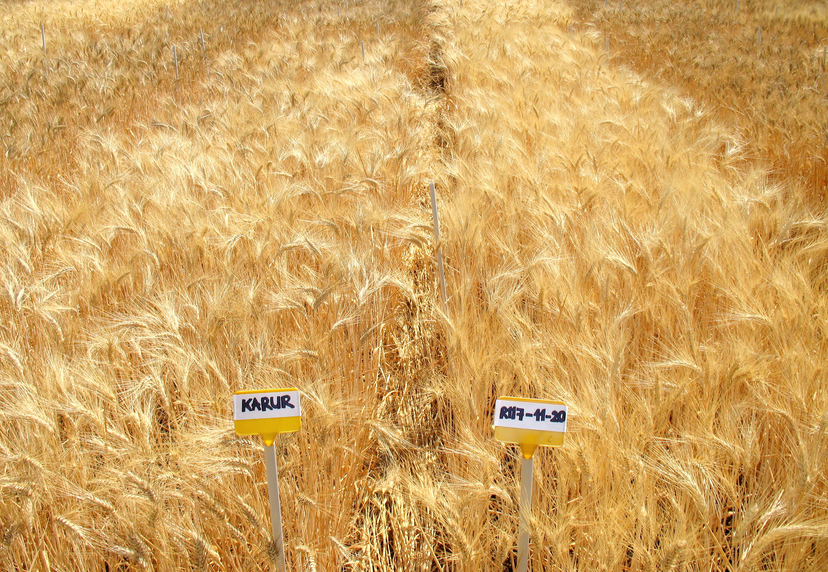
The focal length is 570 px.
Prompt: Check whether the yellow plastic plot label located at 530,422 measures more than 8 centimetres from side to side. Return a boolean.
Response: true

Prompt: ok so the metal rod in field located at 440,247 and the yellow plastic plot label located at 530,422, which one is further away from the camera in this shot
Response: the metal rod in field

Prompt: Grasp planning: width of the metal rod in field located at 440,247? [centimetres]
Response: 1.3 centimetres

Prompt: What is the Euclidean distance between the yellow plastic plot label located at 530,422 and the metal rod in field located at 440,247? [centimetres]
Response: 101.3 centimetres

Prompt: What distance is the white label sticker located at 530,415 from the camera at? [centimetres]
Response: 99.0 centimetres

